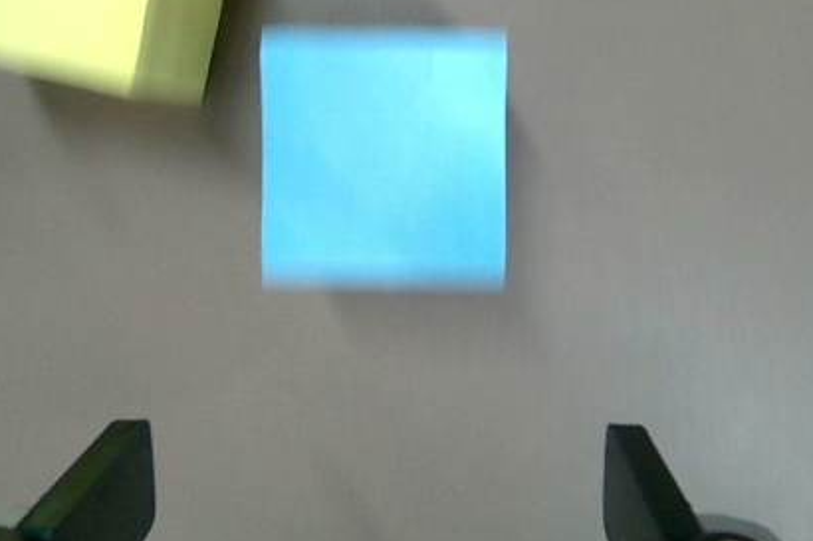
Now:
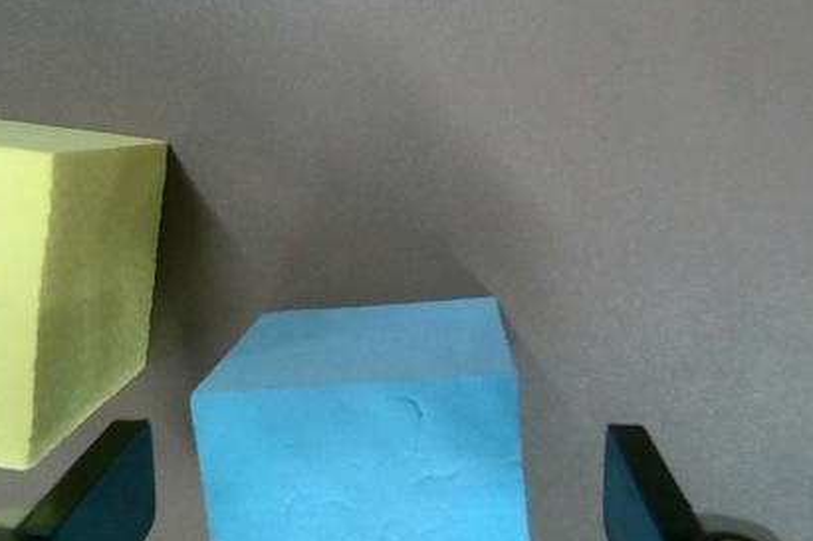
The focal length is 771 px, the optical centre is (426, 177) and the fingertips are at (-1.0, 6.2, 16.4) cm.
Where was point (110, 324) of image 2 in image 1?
[189, 30]
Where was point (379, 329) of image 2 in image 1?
[411, 37]
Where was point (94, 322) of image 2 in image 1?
[181, 16]
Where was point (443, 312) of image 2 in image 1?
[462, 35]
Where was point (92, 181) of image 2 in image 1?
out of view
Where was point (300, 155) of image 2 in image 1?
out of view
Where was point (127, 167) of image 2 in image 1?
out of view
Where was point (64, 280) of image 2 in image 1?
out of view
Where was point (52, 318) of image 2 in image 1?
out of view
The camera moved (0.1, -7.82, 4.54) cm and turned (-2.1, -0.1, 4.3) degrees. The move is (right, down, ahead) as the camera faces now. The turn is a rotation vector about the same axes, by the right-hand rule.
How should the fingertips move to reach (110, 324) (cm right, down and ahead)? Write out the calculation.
In image 1: (189, 30)
Lens distortion: small
With the camera's turn undone = (189, 30) rotated by (2.1, 0.1, -4.3) degrees = (177, 19)
Parallax in y = 19 - 324 = -305 px
Pixels from centre = 19 - 177 = -158 px
Depth = (focal length * move down - pixels from centre * move ahead) / parallax = (771 * (-7.82) - (-158) * 4.54) / (-305) = (-6029.22 - (-717.32)) / (-305) = -5311.9 / (-305) = 17.4 cm
Right of the camera = (x - centre x) * depth / focal length = (110 - 426) * 17.4 / 771 = -7.1 cm
Down from the camera = (y - centre y) * depth / focal length = (324 - 177) * 17.4 / 771 = 3.3 cm
Offset = (right, down, depth) - fingertips = (-7.1, 3.3, 17.4) - (-1.0, 6.2, 16.4) = (-6.1, -2.9, 1.0) cm
Would the fingertips close on that exact spot? no
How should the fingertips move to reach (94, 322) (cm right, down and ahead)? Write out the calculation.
In image 1: (181, 16)
Lens distortion: small
With the camera's turn undone = (181, 16) rotated by (2.1, 0.1, -4.3) degrees = (168, 5)
Parallax in y = 5 - 322 = -317 px
Pixels from centre = 5 - 177 = -172 px
Depth = (focal length * move down - pixels from centre * move ahead) / parallax = (771 * (-7.82) - (-172) * 4.54) / (-317) = (-6029.22 - (-780.88)) / (-317) = -5248.34 / (-317) = 16.6 cm
Right of the camera = (x - centre x) * depth / focal length = (94 - 426) * 16.6 / 771 = -7.1 cm
Down from the camera = (y - centre y) * depth / focal length = (322 - 177) * 16.6 / 771 = 3.1 cm
Offset = (right, down, depth) - fingertips = (-7.1, 3.1, 16.6) - (-1.0, 6.2, 16.4) = (-6.1, -3.1, 0.2) cm
Would the fingertips close on that exact spot? no
